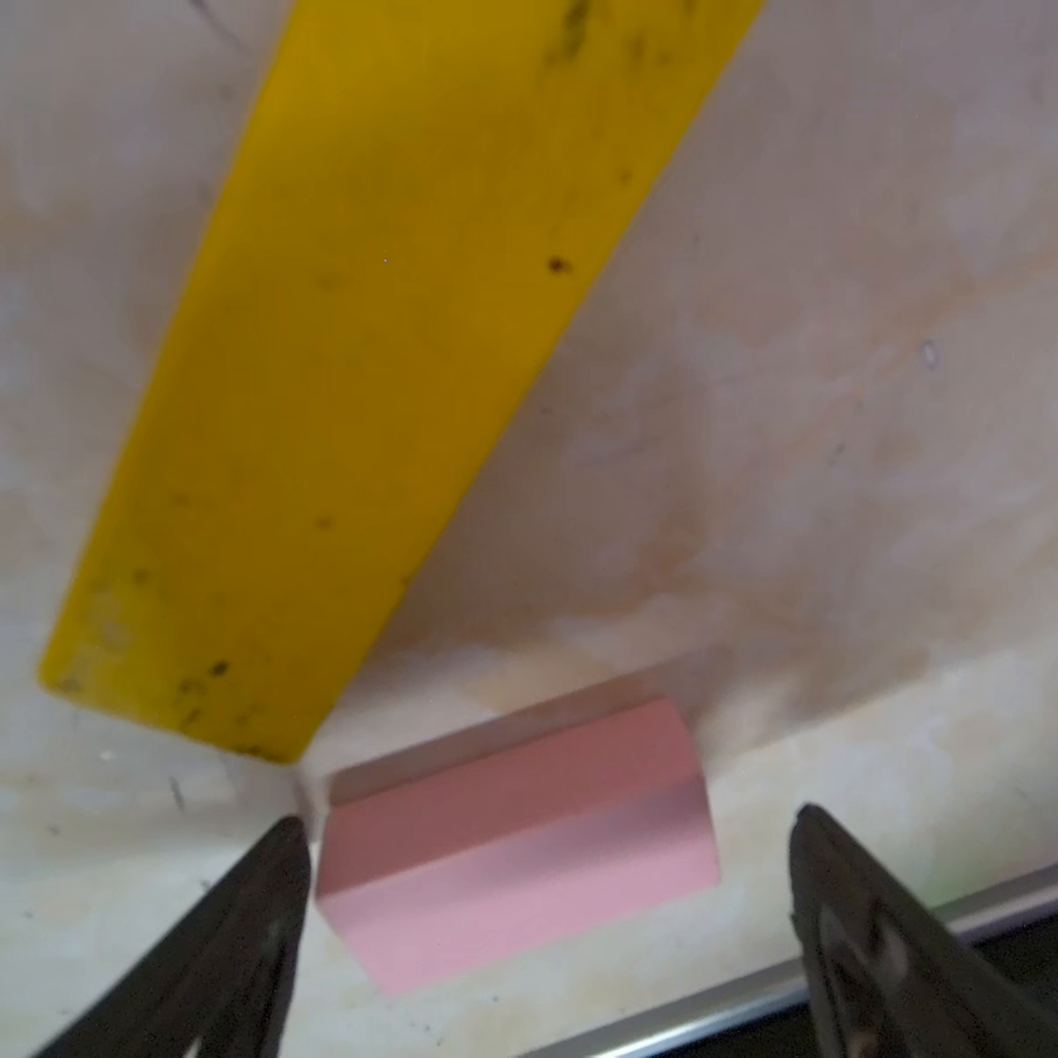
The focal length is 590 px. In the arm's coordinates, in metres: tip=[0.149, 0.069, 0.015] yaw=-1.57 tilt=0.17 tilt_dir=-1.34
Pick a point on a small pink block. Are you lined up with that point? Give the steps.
Small pink block: pixel (515, 861)
Going straight down, the gripper lands at: (540, 861)
Gap right in the image ≈ -0.005 m
Gap up in the image ≈ 0.003 m
Image right, in the arm's axes = (cos(yaw), sin(yaw)) = (cos(-1.57), sin(-1.57)) = (0.001, -1.000)
Image up, in the arm's axes = (-sin(yaw), cos(yaw)) = (1.000, 0.001)
Move = gap right * image right + gap up * image up = -0.005 * (0.001, -1.000) + 0.003 * (1.000, 0.001) = (0.003, 0.005) m
New position = tip + move = (0.149, 0.069) + (0.003, 0.005) = (0.152, 0.074) m
Distance to move = sqrt(0.003^2 + 0.005^2) = 0.006 m
Lined up (within 0.02 m)? 0.006 < 0.02, so yes
